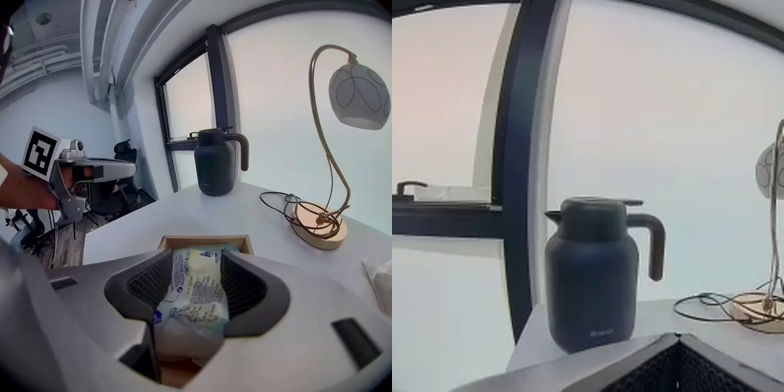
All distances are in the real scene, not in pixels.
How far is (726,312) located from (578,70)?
32.61 inches

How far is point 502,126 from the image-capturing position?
0.728m

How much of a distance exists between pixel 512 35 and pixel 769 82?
978mm

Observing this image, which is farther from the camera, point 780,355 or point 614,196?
point 614,196

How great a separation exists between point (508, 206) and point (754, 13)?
3.807 feet

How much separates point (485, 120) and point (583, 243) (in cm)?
64.9

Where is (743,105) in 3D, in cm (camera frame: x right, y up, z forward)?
(57.4, 37.2, 76.6)

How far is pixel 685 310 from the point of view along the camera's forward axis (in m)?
0.416

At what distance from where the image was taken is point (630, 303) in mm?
317

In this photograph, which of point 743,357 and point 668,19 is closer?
point 743,357

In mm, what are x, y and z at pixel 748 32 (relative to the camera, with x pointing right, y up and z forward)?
(596, 715, 740)

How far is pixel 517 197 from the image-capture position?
72.3 cm

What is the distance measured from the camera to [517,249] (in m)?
0.729

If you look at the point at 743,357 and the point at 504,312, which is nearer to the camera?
the point at 743,357

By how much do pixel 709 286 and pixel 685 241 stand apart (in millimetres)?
217

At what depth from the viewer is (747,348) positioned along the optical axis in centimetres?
26.9

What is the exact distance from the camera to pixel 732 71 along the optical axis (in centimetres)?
76.3

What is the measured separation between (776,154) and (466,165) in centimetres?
85.5

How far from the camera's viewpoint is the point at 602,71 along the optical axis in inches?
30.76

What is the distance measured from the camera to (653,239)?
14.19 inches

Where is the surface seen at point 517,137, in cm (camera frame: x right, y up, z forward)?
(-20.7, 16.6, 71.8)
